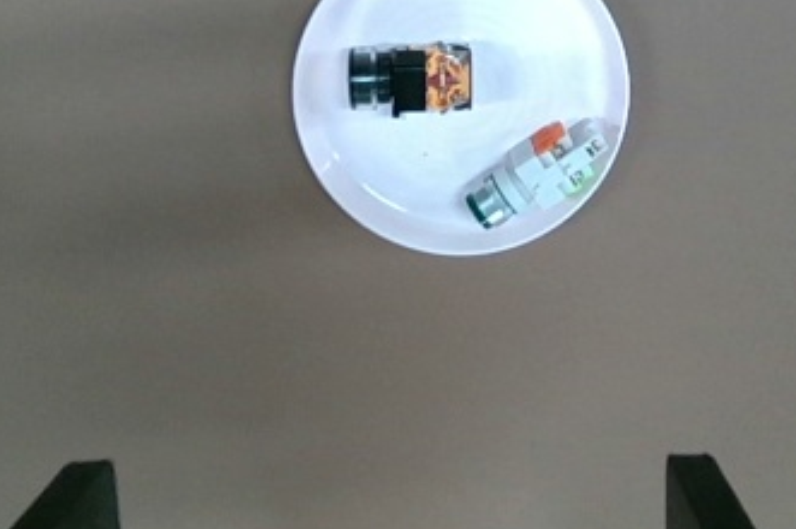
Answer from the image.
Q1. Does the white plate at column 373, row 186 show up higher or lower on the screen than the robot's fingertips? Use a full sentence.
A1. The white plate at column 373, row 186 is higher in the picture.

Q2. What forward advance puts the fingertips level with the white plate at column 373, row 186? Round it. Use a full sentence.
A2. The gripper's remaining advance to be level with the white plate at column 373, row 186 is 38 cm.

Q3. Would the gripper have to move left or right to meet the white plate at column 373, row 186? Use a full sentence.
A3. To line up with the white plate at column 373, row 186, the gripper must shift left.

